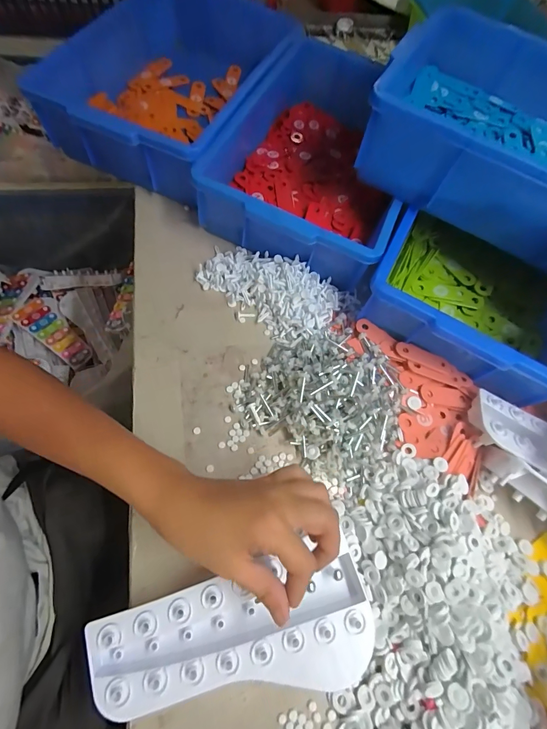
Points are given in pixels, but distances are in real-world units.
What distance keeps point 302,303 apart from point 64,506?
376mm

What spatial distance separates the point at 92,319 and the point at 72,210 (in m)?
0.27

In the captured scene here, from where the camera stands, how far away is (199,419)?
0.38 metres

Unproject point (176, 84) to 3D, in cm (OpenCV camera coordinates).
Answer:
(-16.5, -47.3, 57.7)

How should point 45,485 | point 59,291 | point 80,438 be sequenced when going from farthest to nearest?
1. point 59,291
2. point 45,485
3. point 80,438

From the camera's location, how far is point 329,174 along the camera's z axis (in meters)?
0.52

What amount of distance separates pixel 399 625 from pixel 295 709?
115 millimetres

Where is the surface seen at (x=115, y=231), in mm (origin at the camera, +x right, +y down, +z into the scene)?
(-456, -383, 986)

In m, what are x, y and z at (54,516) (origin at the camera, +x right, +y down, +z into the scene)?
(-0.250, 0.174, 0.390)

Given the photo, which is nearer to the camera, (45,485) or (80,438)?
(80,438)

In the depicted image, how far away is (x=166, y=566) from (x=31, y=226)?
0.91m

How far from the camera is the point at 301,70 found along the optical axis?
1.769ft

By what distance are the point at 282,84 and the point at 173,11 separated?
0.712 ft

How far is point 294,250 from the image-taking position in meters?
0.44

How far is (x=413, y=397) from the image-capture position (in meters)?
0.40

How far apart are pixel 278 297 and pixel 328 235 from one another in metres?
0.09

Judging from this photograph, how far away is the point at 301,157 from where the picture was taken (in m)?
0.54

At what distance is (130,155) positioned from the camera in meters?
0.43

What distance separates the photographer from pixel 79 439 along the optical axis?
28.6 cm

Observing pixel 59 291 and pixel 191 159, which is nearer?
pixel 191 159

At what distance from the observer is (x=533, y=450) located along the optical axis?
1.179 ft

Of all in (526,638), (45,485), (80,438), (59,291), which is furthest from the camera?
(59,291)

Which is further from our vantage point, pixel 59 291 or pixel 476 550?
pixel 59 291
